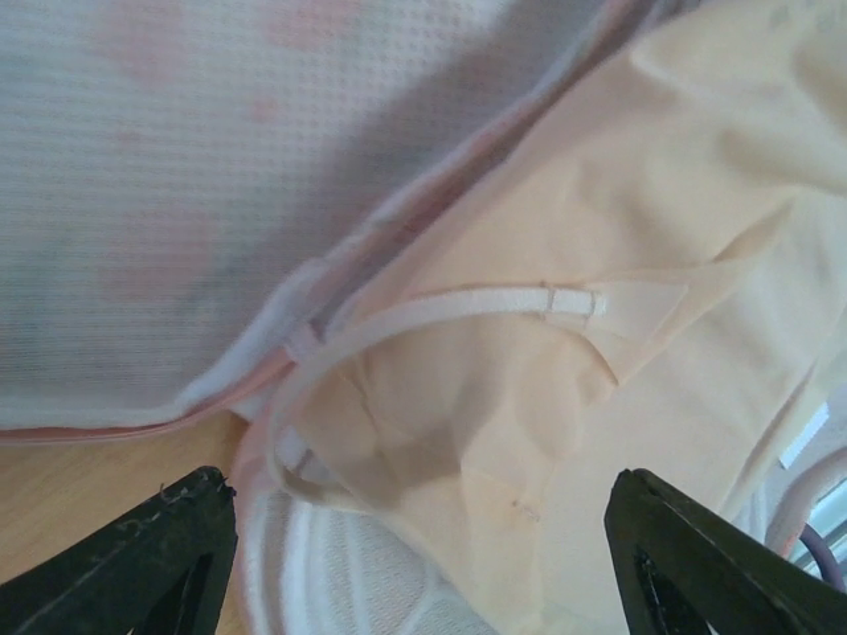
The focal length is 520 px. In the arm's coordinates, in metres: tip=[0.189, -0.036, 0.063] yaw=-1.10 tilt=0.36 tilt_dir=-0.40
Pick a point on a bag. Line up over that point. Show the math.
Bag: pixel (712, 330)
Where the gripper would land: (369, 389)
Gap right in the image: about 0.094 m
Gap up in the image: about 0.019 m
Image right, in the arm's axes = (cos(yaw), sin(yaw)) = (cos(-1.10), sin(-1.10)) = (0.454, -0.891)
Image up, in the arm's axes = (-sin(yaw), cos(yaw)) = (0.891, 0.454)
Move = gap right * image right + gap up * image up = 0.094 * (0.454, -0.891) + 0.019 * (0.891, 0.454) = (0.060, -0.075) m
New position = tip + move = (0.189, -0.036) + (0.060, -0.075) = (0.249, -0.111) m
Distance to move = sqrt(0.060^2 + (-0.075)^2) = 0.096 m
Lined up already (within 0.02 m)? 0.096 >= 0.02, so no
